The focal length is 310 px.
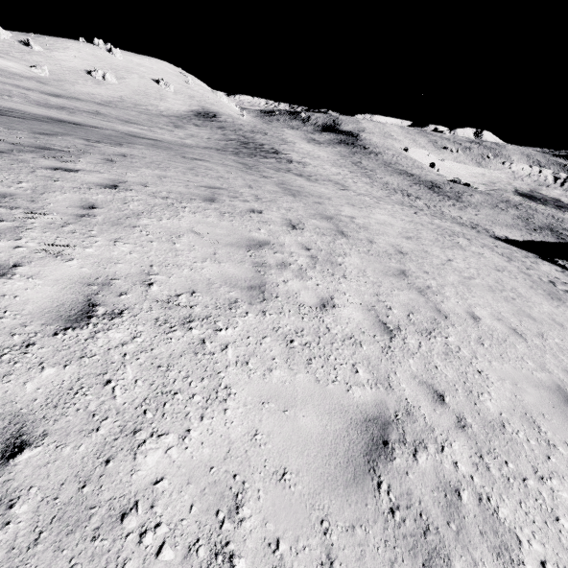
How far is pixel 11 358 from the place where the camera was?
2.46 m

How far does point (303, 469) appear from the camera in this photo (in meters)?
2.47

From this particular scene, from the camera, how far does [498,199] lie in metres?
67.5

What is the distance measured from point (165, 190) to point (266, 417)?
6159mm

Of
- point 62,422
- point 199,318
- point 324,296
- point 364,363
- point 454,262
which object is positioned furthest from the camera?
point 454,262

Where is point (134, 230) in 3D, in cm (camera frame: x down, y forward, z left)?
(-84, 487, 234)

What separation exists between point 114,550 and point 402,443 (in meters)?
2.48

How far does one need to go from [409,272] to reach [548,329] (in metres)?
3.91

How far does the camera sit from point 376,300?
233 inches

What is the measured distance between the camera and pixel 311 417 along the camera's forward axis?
2.93 metres

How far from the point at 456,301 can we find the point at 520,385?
2.95 metres

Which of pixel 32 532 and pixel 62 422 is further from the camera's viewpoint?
pixel 62 422

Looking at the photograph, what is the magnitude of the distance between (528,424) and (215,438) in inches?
162

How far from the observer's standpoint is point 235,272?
15.8 feet

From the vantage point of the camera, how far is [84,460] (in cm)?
204

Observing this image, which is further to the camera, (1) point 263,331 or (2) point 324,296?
(2) point 324,296

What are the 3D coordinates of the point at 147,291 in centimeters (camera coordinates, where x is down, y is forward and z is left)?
(8, 371, 163)

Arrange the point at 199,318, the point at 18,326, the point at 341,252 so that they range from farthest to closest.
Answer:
the point at 341,252 → the point at 199,318 → the point at 18,326

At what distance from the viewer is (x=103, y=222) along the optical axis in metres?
4.78

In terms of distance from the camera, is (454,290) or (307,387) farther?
(454,290)

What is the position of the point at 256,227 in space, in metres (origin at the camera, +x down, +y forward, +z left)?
(-1.28, 6.95, 0.61)

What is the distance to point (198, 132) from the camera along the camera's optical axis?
60.0 metres

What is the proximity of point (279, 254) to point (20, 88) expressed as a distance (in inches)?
2323
